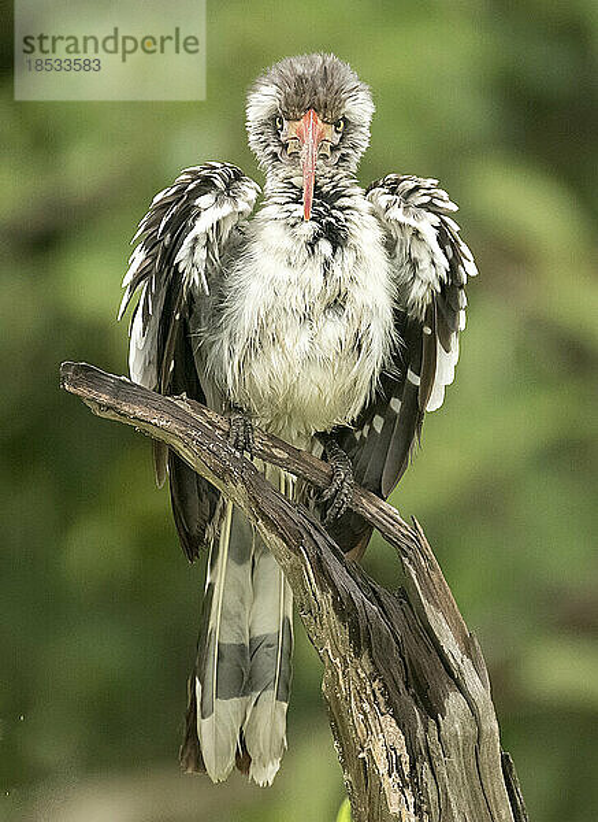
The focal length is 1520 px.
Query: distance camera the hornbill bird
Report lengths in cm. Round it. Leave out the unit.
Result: 74
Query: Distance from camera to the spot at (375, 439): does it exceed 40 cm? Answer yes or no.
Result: Yes
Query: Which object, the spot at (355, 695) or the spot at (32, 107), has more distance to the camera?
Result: spot at (32, 107)
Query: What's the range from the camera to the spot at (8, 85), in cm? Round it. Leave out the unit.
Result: 87
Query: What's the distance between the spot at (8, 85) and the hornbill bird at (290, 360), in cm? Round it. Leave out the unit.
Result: 26
